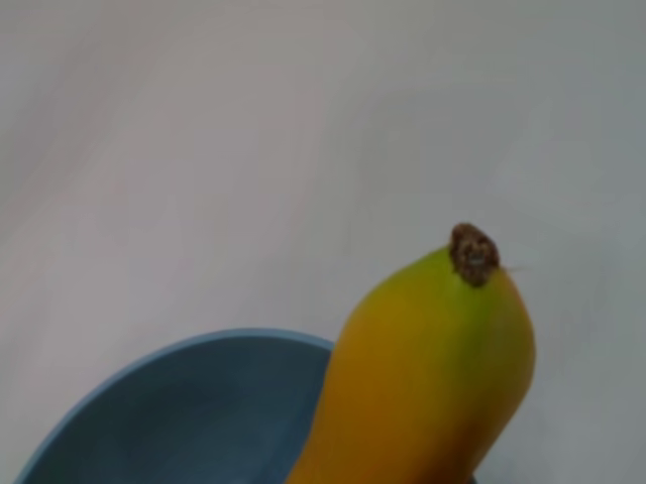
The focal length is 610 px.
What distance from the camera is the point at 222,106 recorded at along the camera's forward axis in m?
0.42

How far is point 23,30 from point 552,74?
444mm

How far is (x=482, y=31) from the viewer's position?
395 mm

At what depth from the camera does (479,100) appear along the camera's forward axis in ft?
1.20

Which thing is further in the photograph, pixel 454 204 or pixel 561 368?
pixel 454 204

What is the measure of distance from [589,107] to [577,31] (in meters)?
0.06

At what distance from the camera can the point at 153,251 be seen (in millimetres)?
367

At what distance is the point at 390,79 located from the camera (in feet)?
1.29

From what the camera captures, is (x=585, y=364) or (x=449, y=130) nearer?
(x=585, y=364)

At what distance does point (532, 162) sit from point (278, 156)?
0.15 metres

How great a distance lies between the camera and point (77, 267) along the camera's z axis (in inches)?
14.78

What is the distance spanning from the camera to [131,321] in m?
0.34

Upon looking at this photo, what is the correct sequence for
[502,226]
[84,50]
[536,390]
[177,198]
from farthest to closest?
[84,50]
[177,198]
[502,226]
[536,390]

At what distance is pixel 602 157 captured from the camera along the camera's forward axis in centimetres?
32.2

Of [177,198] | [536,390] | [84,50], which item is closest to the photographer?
[536,390]

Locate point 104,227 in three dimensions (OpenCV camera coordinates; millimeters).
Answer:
(-142, -10, 388)

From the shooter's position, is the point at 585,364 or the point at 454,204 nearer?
the point at 585,364

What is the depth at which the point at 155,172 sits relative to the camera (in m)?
0.40

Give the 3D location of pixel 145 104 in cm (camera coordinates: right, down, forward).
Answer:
(-13.3, -10.0, 44.3)

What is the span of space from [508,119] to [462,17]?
97 millimetres

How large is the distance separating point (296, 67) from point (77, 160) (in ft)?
0.54

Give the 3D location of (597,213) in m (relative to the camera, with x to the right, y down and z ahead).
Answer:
(0.132, -0.015, 0.305)

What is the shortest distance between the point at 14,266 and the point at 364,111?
0.24 m
